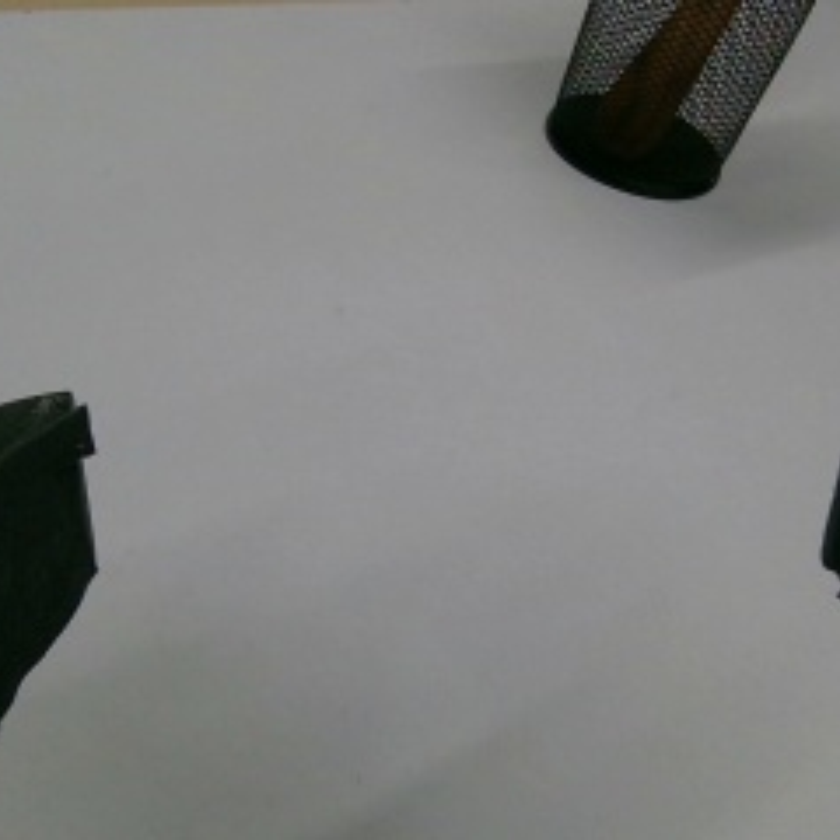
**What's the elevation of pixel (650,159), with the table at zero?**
0.6 inches.

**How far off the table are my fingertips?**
2.9 inches.

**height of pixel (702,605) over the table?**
0.0 inches.

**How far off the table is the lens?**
6.4 inches.

